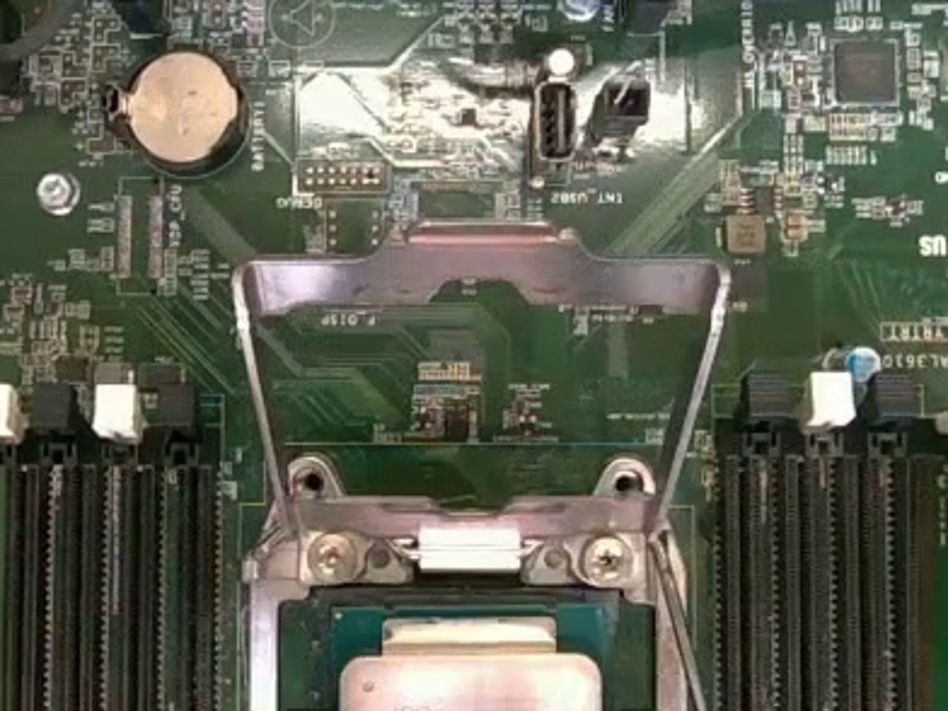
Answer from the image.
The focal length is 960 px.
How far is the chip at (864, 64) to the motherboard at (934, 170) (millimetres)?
23 millimeters
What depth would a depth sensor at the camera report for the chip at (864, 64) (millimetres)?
172 millimeters
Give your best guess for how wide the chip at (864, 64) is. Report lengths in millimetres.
12 millimeters
